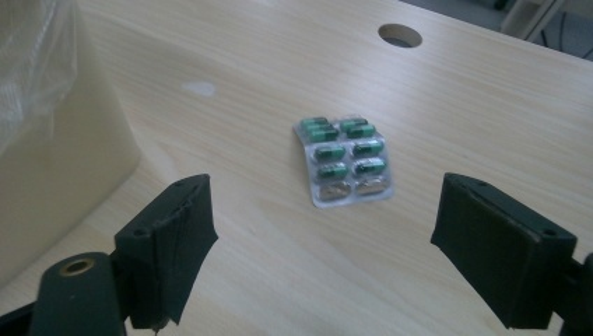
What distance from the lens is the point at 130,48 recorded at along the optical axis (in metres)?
0.279

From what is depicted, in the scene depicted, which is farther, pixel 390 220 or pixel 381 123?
pixel 381 123

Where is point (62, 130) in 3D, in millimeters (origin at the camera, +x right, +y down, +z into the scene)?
(-109, -18, 140)

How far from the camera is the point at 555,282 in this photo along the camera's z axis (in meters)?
0.067

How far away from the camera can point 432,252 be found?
19.0 cm

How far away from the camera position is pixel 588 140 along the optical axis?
0.265 m

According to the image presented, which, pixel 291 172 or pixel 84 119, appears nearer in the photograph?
pixel 84 119

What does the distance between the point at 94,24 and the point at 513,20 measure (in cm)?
195.0

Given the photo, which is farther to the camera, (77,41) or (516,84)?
(516,84)

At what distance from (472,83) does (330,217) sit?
216 mm

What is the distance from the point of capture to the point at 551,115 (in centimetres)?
28.1

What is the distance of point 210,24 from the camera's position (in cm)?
31.3

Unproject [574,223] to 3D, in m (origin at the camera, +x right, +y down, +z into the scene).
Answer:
(0.197, 0.038, 0.213)

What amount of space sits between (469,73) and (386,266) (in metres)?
0.235

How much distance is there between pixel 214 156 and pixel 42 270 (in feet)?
0.377

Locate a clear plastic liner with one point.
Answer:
(35, 56)

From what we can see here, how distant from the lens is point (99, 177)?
176mm

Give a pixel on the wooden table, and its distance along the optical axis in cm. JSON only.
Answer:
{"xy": [490, 105], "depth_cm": 28.0}

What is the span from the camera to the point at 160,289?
0.067 metres
